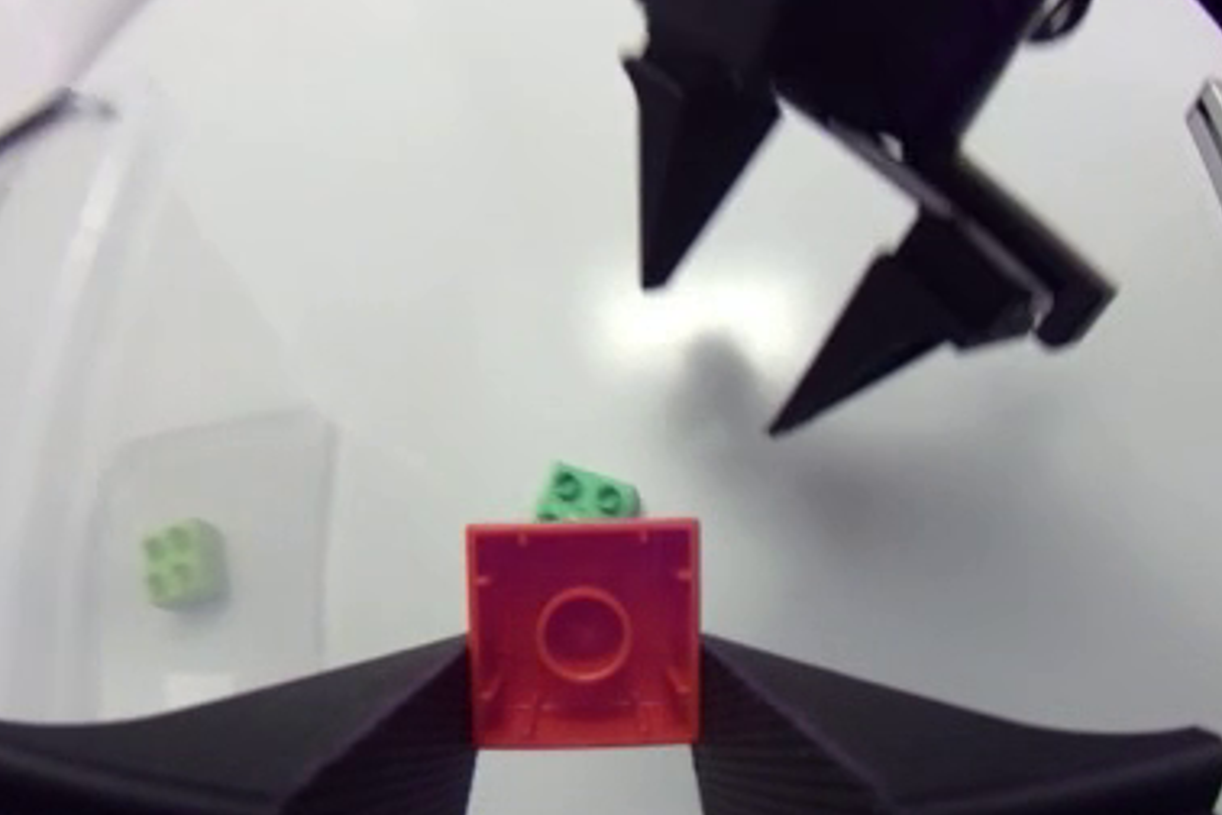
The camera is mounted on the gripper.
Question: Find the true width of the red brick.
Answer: 0.033 metres.

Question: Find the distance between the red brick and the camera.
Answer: 0.103 metres.

